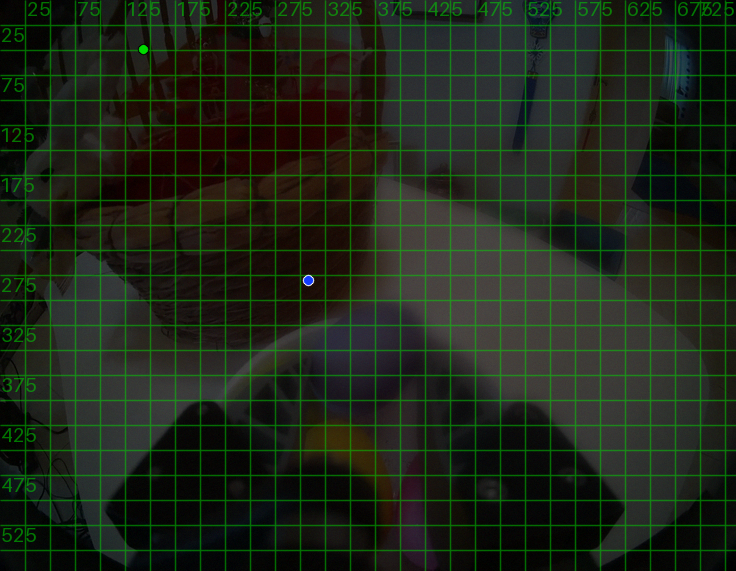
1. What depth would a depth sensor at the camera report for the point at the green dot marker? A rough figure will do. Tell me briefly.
About 34 inches.
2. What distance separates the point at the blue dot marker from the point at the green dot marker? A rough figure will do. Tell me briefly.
Best guess: 58 inches.
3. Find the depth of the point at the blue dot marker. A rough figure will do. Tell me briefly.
It's about 7 inches away.
